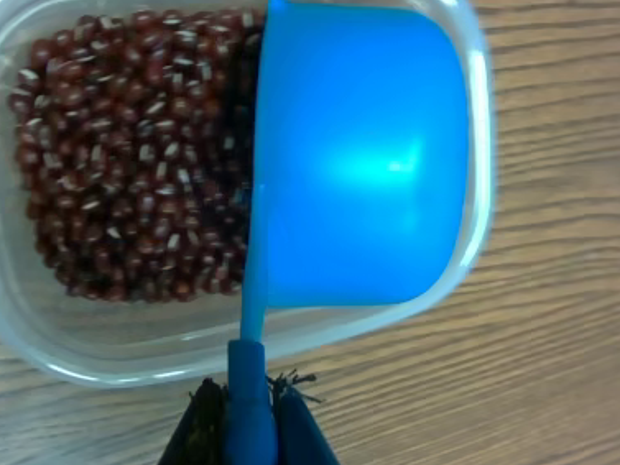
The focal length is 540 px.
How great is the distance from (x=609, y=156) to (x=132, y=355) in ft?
0.88

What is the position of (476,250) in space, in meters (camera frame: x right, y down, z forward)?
(0.055, 0.006, 0.182)

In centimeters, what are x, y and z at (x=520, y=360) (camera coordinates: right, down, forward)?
(11.4, 7.0, 30.3)

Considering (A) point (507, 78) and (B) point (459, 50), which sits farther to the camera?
(A) point (507, 78)

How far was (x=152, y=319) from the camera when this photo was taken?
0.710 ft

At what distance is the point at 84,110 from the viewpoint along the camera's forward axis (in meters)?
0.15

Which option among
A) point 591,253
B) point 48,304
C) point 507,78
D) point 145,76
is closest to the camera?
point 145,76

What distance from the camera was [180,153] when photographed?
0.523 feet

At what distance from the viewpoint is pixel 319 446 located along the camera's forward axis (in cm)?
7.1

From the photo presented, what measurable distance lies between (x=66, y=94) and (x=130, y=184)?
0.03m

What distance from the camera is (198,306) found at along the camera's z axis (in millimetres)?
223

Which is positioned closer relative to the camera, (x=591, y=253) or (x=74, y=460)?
(x=74, y=460)

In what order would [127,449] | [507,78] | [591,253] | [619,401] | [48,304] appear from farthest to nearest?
[619,401] → [591,253] → [507,78] → [127,449] → [48,304]

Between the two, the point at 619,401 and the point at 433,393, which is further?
the point at 619,401

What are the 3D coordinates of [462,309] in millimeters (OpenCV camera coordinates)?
(77, 39, 280)

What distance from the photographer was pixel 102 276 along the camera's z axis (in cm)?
16.7

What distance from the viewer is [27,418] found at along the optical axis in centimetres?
20.3

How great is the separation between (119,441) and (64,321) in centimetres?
5.8

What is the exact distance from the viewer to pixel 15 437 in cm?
20.3

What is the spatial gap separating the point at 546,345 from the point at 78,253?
25.6cm

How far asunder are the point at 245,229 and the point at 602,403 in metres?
0.27

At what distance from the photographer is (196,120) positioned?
0.16 meters

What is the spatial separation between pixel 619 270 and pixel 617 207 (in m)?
0.04
